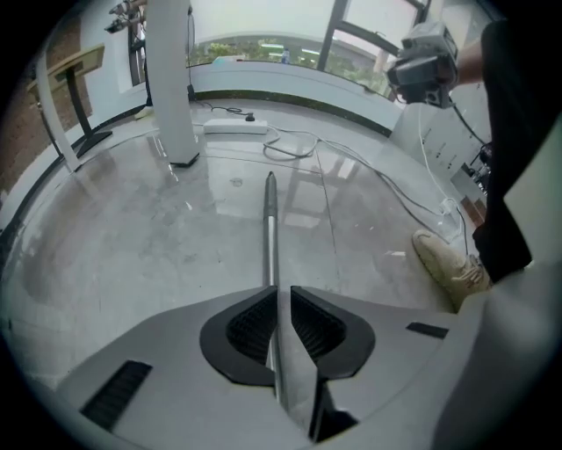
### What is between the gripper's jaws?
A thin grey rod with a pointed tip

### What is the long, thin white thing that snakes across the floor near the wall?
A cable

### Is it the spot at <384, 153> or the spot @ <270, 229> that's closer to the camera?
The spot @ <270, 229>

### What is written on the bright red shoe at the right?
The shoe is beige, not red

